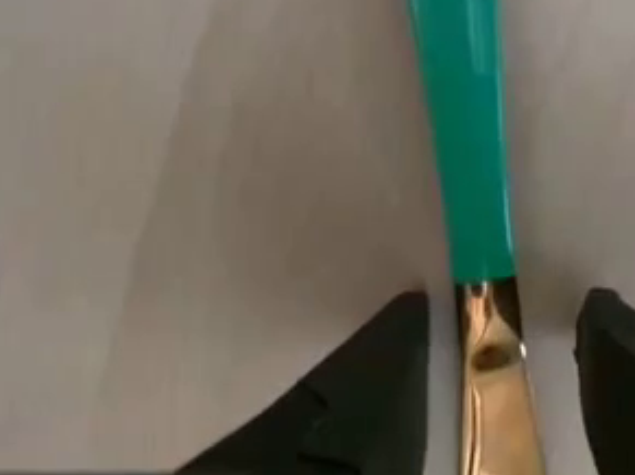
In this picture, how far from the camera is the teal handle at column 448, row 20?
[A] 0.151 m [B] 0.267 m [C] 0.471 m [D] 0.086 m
[D]
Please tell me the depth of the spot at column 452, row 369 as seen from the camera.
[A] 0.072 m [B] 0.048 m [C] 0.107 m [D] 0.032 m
[C]
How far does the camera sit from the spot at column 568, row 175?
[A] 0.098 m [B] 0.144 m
[A]
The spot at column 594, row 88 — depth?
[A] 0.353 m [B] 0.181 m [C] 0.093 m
[C]
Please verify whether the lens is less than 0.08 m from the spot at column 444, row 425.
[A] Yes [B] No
[B]
